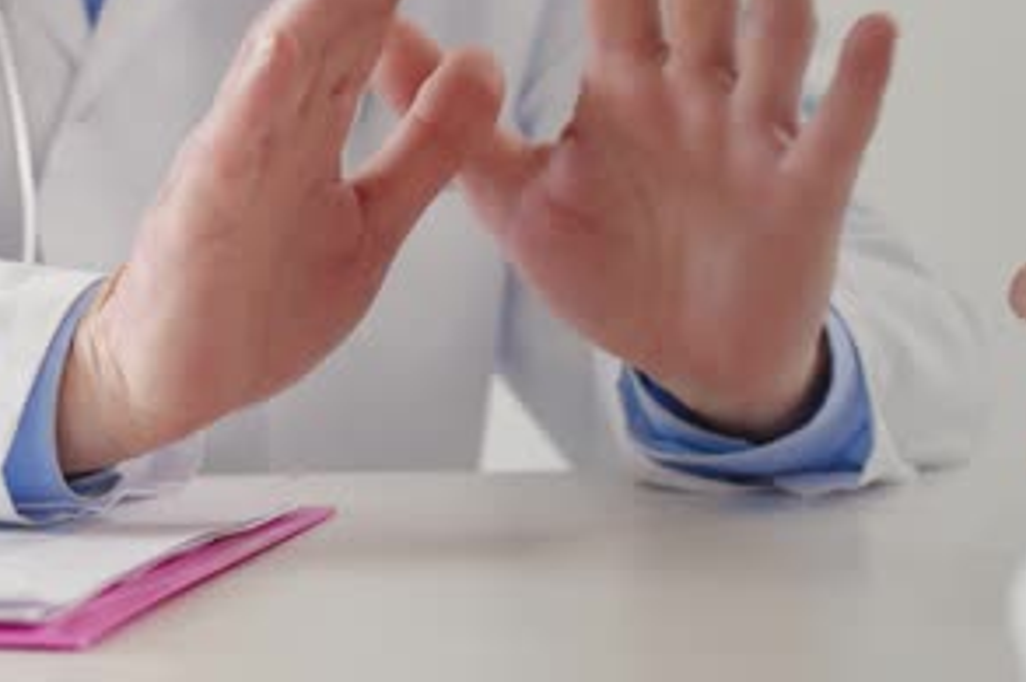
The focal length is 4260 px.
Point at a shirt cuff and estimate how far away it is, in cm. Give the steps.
Position in the image: (768, 459)
Edges: (632, 438), (873, 417)
Span in pixels = √((873 - 632)² + (438 - 417)²) = 242 px
Physical span ≈ 9.0 cm
Depth = focal length × physical span / span in pixels = 4260 × 9.0 / 242 = 158.4 cm
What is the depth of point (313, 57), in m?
1.387
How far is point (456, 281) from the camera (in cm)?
194.5
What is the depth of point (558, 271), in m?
1.518
